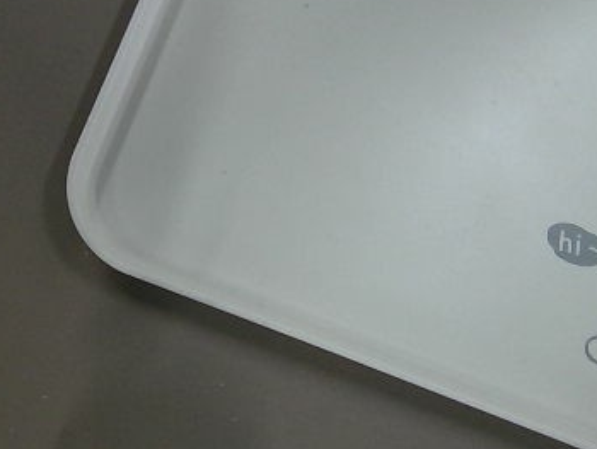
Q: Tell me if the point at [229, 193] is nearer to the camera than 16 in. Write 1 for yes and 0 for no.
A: 1
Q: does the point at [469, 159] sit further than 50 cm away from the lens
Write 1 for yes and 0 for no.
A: 0
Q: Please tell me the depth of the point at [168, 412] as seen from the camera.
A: The point at [168, 412] sits about 28.9 cm away.
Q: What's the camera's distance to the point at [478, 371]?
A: Roughly 32.2 cm.
